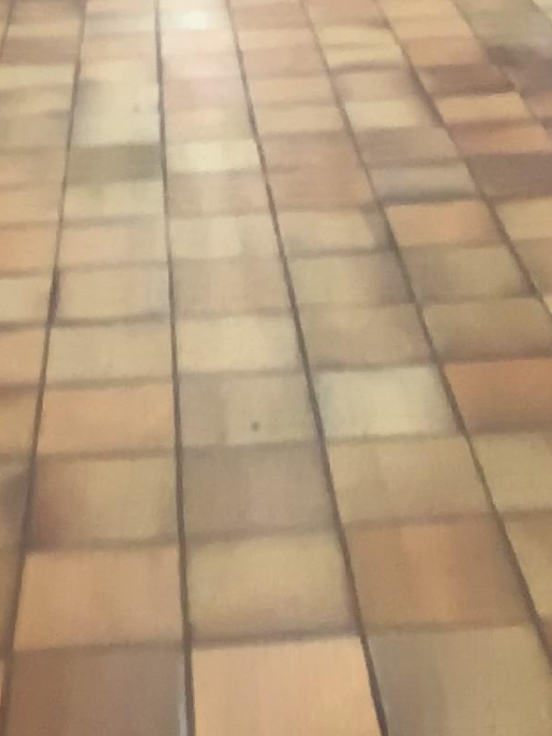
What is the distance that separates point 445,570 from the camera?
2.27 m

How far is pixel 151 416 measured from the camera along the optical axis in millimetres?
2688

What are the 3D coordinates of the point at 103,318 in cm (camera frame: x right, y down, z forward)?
(-35, -10, 303)

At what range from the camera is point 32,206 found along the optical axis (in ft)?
11.7

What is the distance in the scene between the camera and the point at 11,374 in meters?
2.83

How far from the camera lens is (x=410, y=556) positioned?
7.56 feet

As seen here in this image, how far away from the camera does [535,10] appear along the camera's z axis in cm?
485

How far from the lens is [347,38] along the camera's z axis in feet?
15.2

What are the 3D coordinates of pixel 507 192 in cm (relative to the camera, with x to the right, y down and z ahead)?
(55, -42, 357)

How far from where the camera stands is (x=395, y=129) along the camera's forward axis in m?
3.96

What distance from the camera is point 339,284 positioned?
3.15 meters
